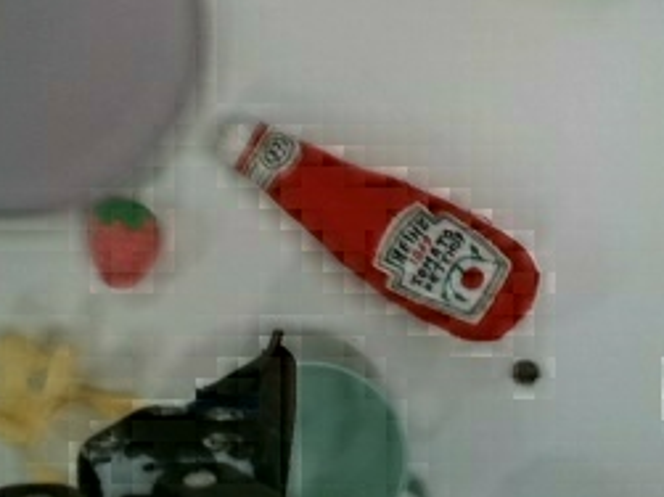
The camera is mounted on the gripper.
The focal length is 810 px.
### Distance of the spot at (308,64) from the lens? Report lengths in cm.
54 cm.

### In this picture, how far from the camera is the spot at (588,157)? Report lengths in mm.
525 mm.

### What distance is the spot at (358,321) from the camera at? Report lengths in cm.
53 cm.

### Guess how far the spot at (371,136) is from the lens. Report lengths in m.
0.53 m.

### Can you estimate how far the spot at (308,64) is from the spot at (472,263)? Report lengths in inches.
7 in.

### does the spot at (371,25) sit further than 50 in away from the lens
No.

